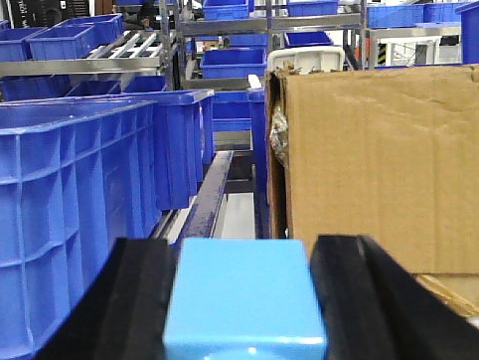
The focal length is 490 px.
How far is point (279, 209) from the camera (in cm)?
40.6
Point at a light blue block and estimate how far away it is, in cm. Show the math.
Location: (245, 315)
Endpoints: (167, 315), (320, 315)
Apparent size = 320 − 167 = 153 px
Actual size ≈ 2.7 cm
Distance from the camera = focal length × actual size ÷ apparent size = 490 × 2.7 ÷ 153 = 8.6 cm
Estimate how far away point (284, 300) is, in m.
0.092
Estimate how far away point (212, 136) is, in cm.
97.6
